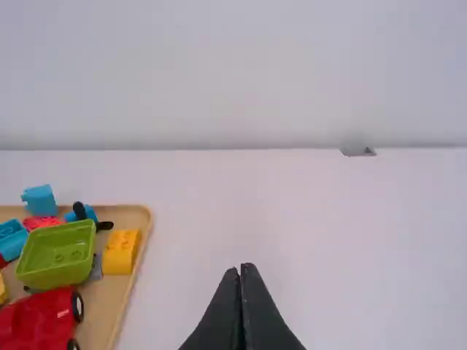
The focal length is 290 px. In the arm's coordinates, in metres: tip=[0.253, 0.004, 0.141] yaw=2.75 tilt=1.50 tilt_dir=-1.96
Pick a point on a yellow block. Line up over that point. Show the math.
Yellow block: pixel (121, 251)
Going straight down, the gripper lands: below the image
Offset right in the image ≈ -0.132 m
Offset up in the image ≈ 0.166 m
Image right, in the arm's axes = (cos(yaw), sin(yaw)) = (cos(2.75), sin(2.75)) = (-0.924, 0.382)
Image up, in the arm's axes = (-sin(yaw), cos(yaw)) = (-0.382, -0.924)
Move = offset right × image right + offset up × image up = -0.132 × (-0.924, 0.382) + 0.166 × (-0.382, -0.924) = (0.059, -0.204) m
New position = tip + move = (0.253, 0.004) + (0.059, -0.204) = (0.312, -0.200) m
Distance to move = √(0.059² + (-0.204)²) = 0.212 m
Lined up before the move (within 0.02 m)? 0.212 ≥ 0.02, so no
